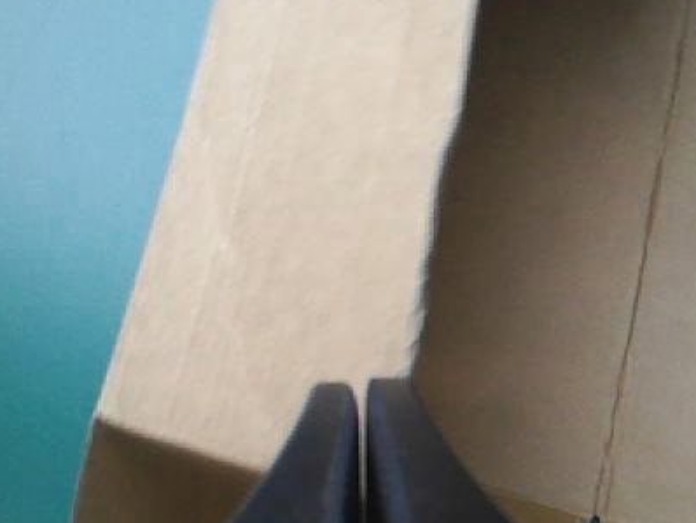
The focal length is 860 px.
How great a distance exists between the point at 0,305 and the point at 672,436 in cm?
36.5

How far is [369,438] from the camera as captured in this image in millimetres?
103

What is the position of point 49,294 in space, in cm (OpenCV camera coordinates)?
(-16.8, 1.8, 49.2)

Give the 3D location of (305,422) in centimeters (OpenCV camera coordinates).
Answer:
(-0.5, 1.9, 10.4)

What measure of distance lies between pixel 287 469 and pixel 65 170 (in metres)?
0.45

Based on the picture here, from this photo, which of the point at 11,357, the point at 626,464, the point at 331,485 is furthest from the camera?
the point at 11,357

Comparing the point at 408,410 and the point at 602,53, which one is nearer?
the point at 408,410

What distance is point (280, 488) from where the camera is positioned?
0.293 ft

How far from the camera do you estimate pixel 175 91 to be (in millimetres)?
494

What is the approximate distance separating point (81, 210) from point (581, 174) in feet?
0.93

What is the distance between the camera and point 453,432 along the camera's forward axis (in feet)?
1.20

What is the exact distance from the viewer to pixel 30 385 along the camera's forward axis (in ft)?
1.58

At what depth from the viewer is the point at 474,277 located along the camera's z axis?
0.38 m

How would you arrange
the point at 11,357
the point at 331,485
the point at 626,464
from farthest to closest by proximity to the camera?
the point at 11,357
the point at 626,464
the point at 331,485

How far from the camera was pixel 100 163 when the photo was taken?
1.644ft

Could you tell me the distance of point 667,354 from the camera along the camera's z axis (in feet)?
1.13

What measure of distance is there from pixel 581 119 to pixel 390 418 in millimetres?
304

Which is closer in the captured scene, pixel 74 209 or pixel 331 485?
pixel 331 485

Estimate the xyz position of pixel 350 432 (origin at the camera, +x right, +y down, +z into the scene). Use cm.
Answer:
(0.0, 2.0, 10.2)

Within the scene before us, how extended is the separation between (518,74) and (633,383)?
0.15 metres

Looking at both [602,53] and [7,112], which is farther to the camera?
[7,112]

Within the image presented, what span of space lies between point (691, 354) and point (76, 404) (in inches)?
12.18

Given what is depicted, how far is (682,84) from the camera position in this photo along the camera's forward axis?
368 millimetres
